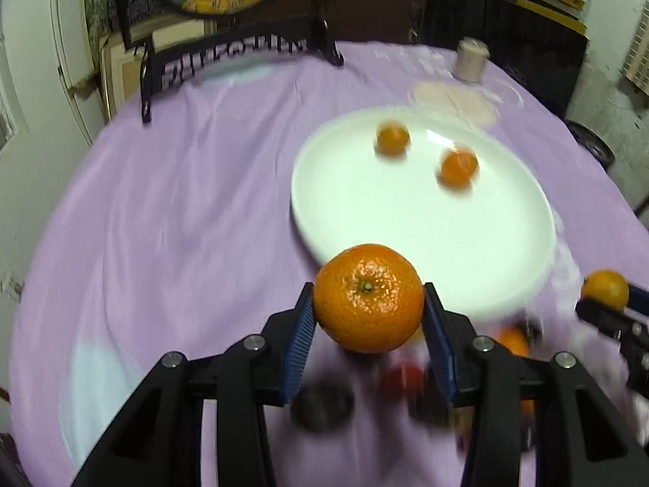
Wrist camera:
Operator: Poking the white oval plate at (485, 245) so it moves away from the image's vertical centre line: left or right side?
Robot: left
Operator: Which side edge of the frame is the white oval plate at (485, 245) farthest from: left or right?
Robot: left
